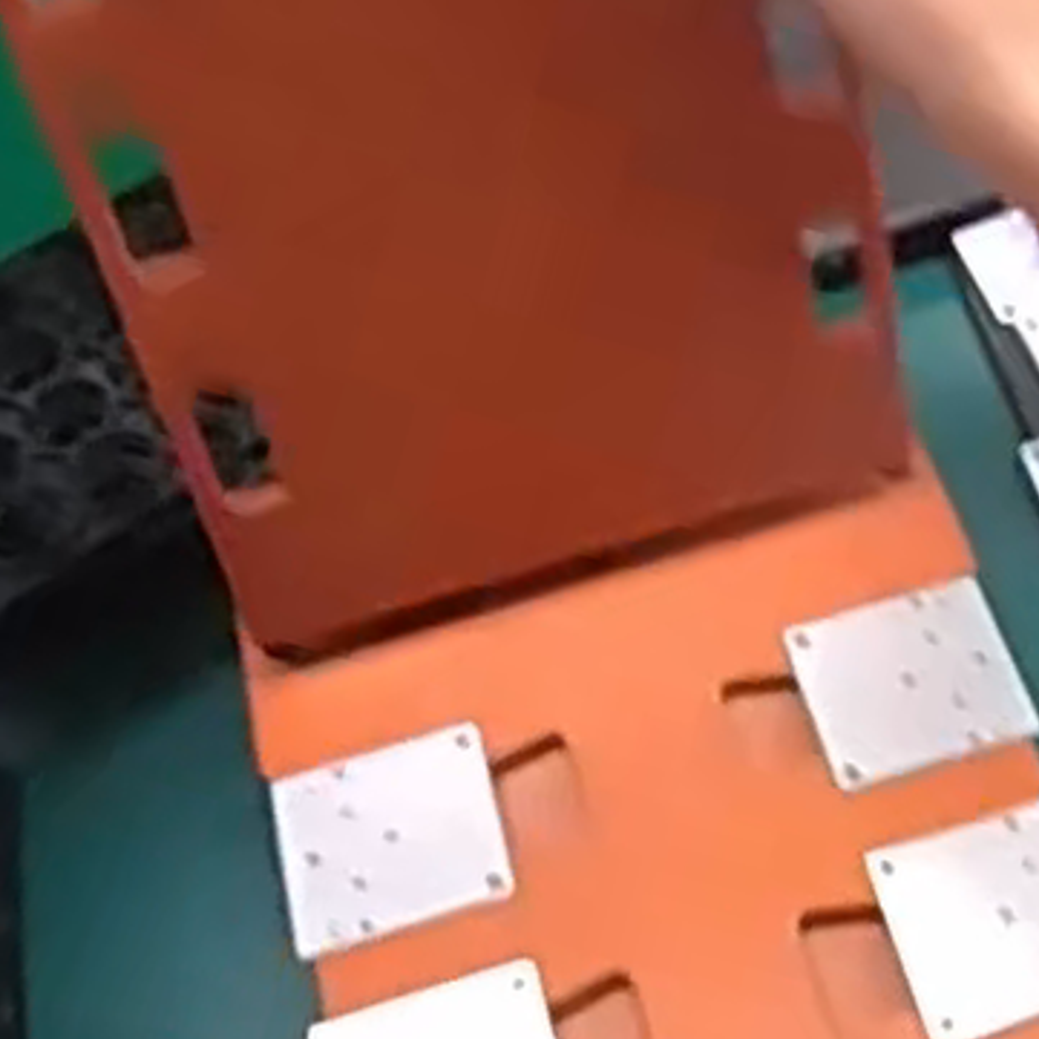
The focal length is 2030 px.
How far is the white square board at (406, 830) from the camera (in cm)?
44.4
